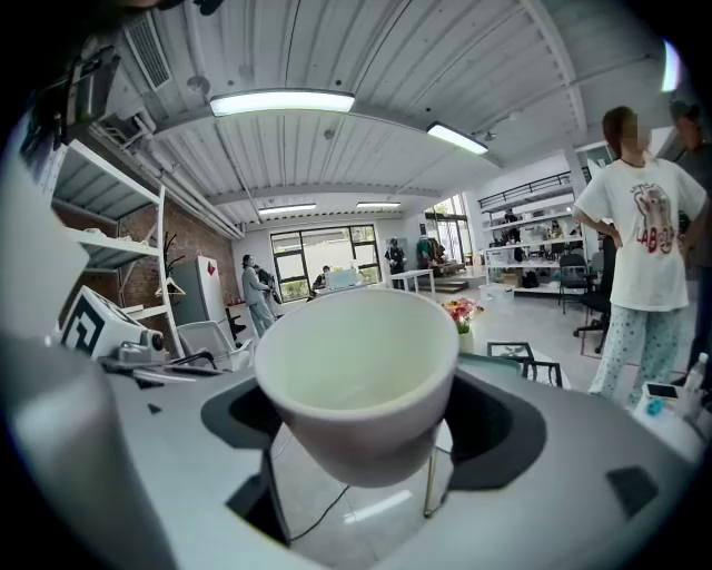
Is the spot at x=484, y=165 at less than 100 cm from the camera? No
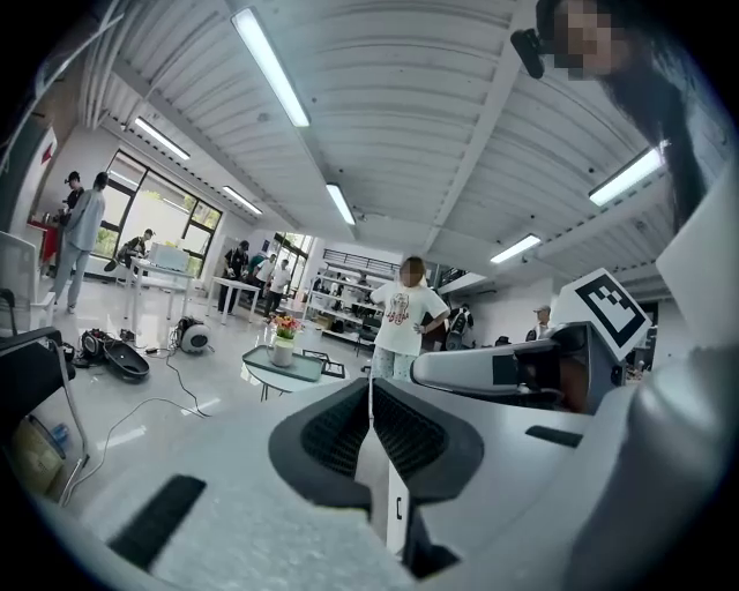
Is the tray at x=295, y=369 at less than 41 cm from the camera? No
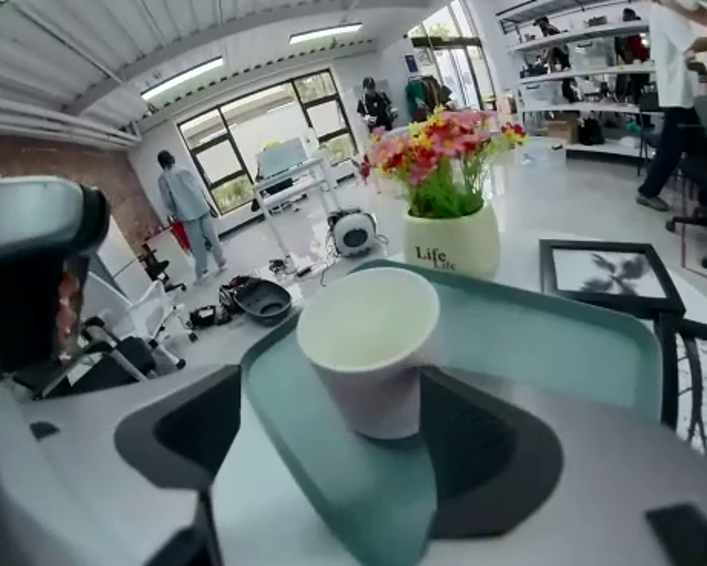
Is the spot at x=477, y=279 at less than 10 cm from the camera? No
